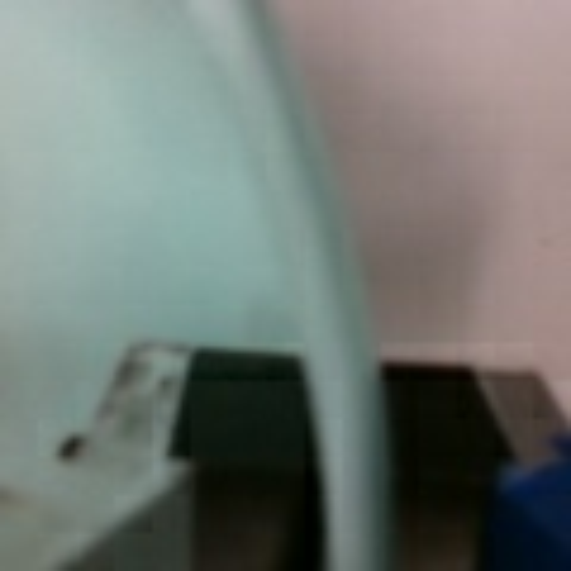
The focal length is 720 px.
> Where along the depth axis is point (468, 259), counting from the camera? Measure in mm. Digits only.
186
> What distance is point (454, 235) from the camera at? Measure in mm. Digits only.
184
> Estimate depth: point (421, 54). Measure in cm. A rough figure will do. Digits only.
18
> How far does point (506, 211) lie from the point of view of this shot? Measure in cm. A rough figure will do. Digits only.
18
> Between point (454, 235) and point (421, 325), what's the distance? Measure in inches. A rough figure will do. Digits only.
1
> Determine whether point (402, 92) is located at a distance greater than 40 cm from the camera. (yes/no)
no
